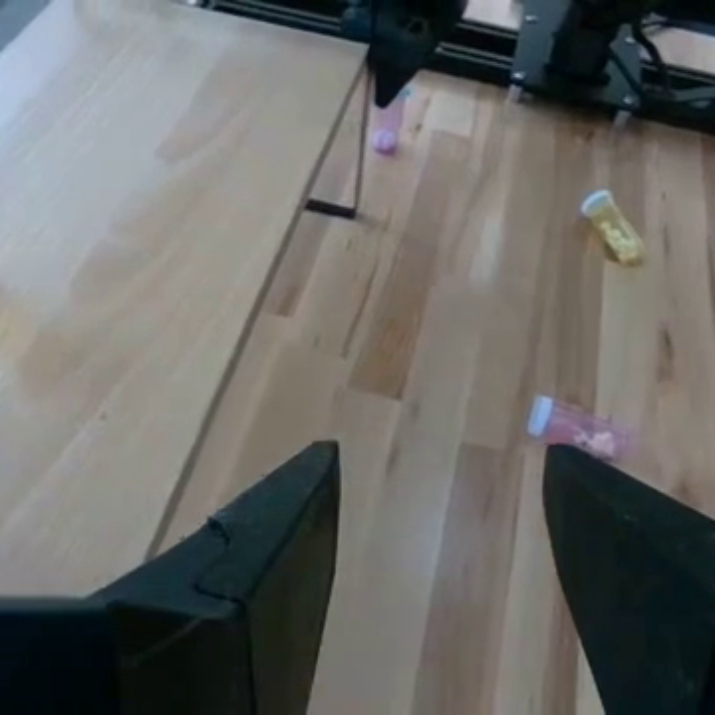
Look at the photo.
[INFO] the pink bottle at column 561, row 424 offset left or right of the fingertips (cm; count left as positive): -10
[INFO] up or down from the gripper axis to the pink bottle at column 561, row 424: down
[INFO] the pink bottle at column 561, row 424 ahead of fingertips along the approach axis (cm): 29
